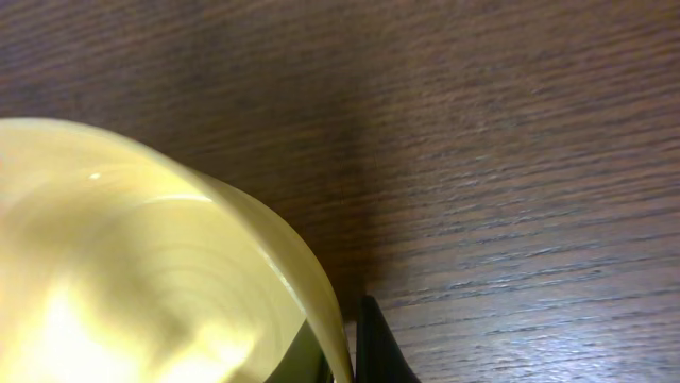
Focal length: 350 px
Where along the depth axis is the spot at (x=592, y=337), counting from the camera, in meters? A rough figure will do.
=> 0.09
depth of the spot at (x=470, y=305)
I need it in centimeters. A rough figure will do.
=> 10
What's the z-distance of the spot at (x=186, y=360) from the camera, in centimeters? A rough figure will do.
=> 11
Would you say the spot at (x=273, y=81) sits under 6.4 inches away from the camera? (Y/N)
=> Y
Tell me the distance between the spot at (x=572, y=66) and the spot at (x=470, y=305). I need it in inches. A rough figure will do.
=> 3
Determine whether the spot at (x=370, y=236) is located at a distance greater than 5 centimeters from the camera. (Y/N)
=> Y
